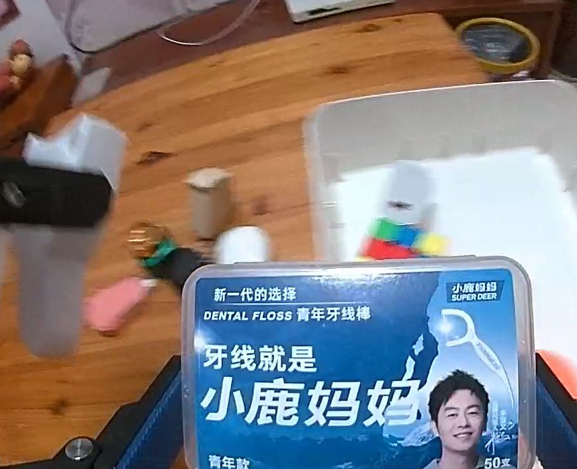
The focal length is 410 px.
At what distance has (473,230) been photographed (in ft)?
1.087

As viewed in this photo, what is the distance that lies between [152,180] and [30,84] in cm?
118.0

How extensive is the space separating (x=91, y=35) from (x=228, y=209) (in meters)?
1.436

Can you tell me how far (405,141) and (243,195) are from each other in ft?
0.544

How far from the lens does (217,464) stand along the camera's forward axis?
0.301ft

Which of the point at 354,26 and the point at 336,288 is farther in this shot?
the point at 354,26

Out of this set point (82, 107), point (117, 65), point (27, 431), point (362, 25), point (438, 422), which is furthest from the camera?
point (117, 65)

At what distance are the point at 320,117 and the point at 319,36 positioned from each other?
0.292 meters

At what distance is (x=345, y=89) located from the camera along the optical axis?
1.549 ft

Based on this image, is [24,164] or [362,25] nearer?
[24,164]

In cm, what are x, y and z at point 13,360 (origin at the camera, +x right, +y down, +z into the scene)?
(-31.4, 13.4, 37.4)

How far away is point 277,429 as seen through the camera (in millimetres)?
91

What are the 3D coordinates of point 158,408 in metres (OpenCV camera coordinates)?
(-0.032, 0.040, 0.089)

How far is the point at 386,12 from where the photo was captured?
3.553ft

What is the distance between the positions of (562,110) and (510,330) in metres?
0.329

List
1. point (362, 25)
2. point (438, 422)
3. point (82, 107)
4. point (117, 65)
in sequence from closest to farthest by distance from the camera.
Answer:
1. point (438, 422)
2. point (362, 25)
3. point (82, 107)
4. point (117, 65)

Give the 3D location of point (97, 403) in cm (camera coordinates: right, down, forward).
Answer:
(-18.0, 14.9, 32.7)

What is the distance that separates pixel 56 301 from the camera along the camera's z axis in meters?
0.119

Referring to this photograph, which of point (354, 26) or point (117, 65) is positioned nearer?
point (354, 26)

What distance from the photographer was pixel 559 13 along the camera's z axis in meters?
1.038

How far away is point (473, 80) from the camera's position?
0.442 m

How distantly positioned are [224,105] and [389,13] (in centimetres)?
83.6

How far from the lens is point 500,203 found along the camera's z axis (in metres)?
0.339
